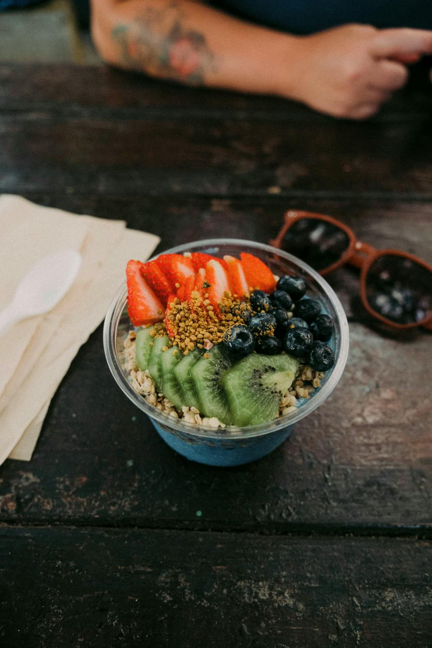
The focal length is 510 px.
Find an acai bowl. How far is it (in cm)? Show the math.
Pixel: (230, 384)
Endpoints: (129, 398), (345, 314)
Size in the image = √((345 - 129)² + (398 - 314)²) = 232 px
Physical size ≈ 11.4 cm
Depth = focal length × physical size / size in the image = 510 × 11.4 / 232 = 25.1 cm
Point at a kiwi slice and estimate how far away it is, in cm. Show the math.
Pixel: (212, 384)
Endpoints: (212, 346), (221, 422)
Size in the image = √((221 - 212)² + (422 - 346)²) = 77 px
Physical size ≈ 3.5 cm
Depth = focal length × physical size / size in the image = 510 × 3.5 / 77 = 23.2 cm
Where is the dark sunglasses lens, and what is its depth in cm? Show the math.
Pixel: (316, 242)
Endpoints: (283, 236), (347, 248)
Size in the image = √((347 - 283)² + (248 - 236)²) = 65 px
Physical size ≈ 4.6 cm
Depth = focal length × physical size / size in the image = 510 × 4.6 / 65 = 36.1 cm
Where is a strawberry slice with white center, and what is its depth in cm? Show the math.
Pixel: (141, 297)
Endpoints: (130, 260), (149, 323)
Size in the image = √((149 - 130)² + (323 - 260)²) = 66 px
Physical size ≈ 3.4 cm
Depth = focal length × physical size / size in the image = 510 × 3.4 / 66 = 26.3 cm
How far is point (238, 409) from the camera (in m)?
0.23
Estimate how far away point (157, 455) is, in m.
0.28
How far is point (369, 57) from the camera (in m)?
0.44
